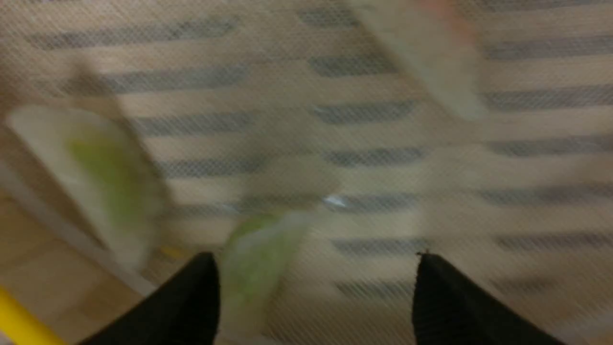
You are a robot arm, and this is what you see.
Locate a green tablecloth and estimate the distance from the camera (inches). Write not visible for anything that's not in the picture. not visible
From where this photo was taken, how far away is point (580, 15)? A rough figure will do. Roughly 4 inches from the viewpoint.
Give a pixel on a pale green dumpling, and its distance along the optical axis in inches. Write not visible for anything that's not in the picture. (259, 260), 5 inches
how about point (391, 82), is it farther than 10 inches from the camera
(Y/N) N
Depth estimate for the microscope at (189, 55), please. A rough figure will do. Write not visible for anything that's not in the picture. not visible
